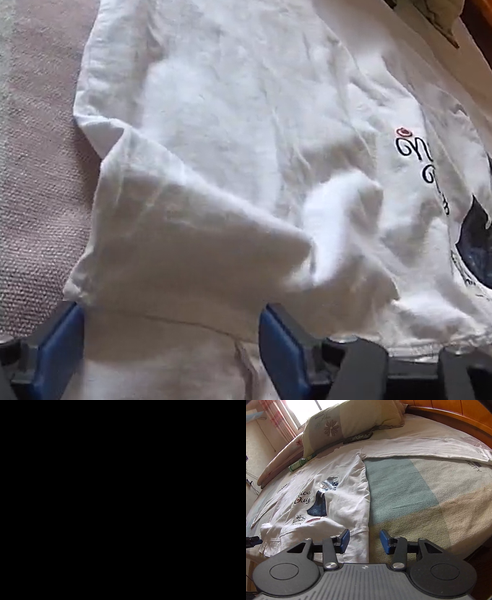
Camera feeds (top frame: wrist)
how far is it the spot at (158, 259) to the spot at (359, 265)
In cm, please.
11.8 centimetres.
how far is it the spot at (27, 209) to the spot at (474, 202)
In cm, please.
35.4 centimetres.
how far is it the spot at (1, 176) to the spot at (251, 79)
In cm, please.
16.9 centimetres.
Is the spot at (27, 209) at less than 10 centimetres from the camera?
No.
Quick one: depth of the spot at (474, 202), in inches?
16.2 inches.
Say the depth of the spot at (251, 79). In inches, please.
11.9 inches.
